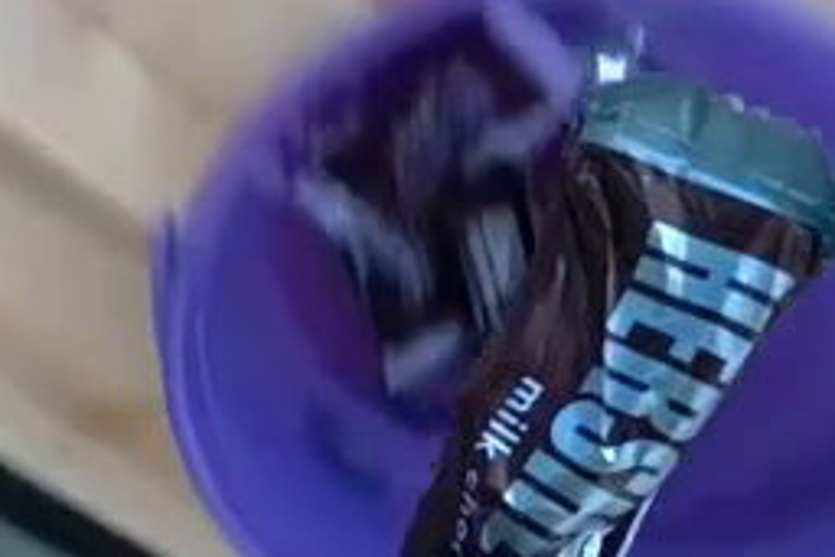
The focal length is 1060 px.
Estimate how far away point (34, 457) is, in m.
0.336
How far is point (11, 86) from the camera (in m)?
0.282
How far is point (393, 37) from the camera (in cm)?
16.8
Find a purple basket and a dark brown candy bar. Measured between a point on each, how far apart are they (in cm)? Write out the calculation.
Purple basket: at (804, 477), depth ≈ 22.8 cm
Dark brown candy bar: at (693, 206), depth ≈ 9.2 cm
Difference across the image ≈ 6.9 cm
Depth difference = 22.8 - 9.2 = 13.6 cm
Total distance = √(difference across the image² + depth difference²) = √(6.9² + 13.6²) = 15.3 cm
